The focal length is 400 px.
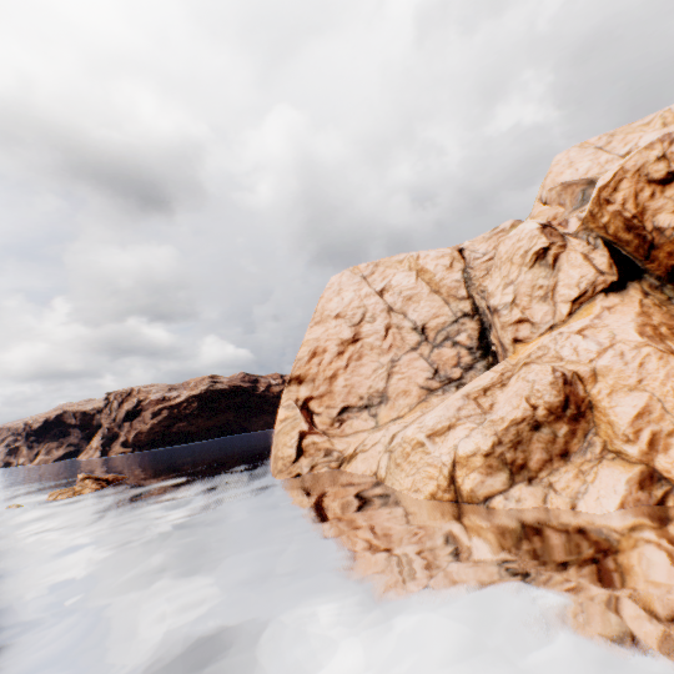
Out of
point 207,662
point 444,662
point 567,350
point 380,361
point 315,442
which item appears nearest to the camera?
point 444,662

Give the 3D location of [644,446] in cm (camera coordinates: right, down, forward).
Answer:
(1826, 650, 2270)

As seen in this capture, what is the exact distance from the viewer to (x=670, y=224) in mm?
30682

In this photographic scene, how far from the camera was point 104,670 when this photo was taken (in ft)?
48.9

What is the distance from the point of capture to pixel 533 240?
1576 inches

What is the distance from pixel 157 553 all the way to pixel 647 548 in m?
27.5

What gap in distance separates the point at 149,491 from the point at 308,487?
22305mm

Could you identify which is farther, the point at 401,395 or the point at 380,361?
the point at 380,361

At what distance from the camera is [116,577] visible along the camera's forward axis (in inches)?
925

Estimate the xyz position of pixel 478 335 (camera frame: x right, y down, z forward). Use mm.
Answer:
(18035, -137, 49787)

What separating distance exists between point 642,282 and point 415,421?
23.7 m

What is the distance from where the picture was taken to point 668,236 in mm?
30861

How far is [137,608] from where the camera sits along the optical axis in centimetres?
1932

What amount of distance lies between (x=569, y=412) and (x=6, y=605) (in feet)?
116

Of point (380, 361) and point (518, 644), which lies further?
point (380, 361)

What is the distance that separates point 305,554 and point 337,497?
10305 mm

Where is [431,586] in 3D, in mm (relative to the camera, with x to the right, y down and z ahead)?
(4096, 10756, 16755)

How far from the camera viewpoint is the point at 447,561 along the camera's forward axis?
18717 mm

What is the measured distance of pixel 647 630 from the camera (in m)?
12.1

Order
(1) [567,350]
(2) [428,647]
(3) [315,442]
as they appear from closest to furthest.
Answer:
(2) [428,647]
(1) [567,350]
(3) [315,442]

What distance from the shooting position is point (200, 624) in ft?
55.3

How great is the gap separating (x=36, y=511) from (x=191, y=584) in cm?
3677

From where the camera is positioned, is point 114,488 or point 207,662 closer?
point 207,662
